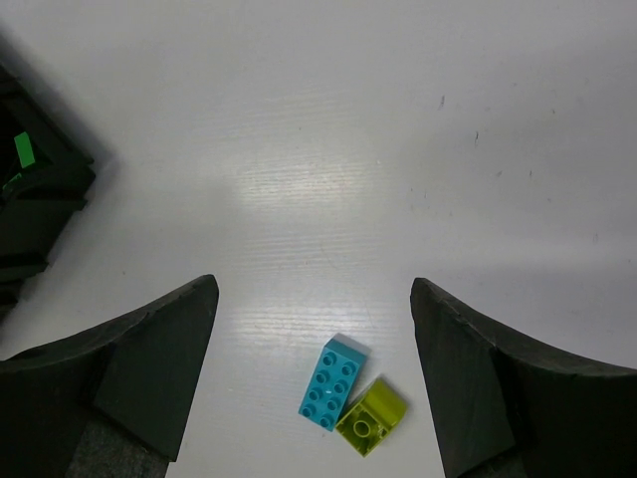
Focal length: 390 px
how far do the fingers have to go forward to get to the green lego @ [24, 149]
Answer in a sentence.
Along the tool axis, the green lego @ [24, 149] sits beyond the tool tip by 217 mm.
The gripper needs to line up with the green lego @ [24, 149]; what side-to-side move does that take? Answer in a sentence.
The side-to-side move that centers the gripper on the green lego @ [24, 149] is 286 mm to the left.
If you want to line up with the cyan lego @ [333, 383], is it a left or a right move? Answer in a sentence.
To center on the cyan lego @ [333, 383], the arm must translate right.
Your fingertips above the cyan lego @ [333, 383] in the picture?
Yes.
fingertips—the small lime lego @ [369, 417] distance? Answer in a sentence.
Distance from the claw tips to the small lime lego @ [369, 417] is estimated at 197 mm.
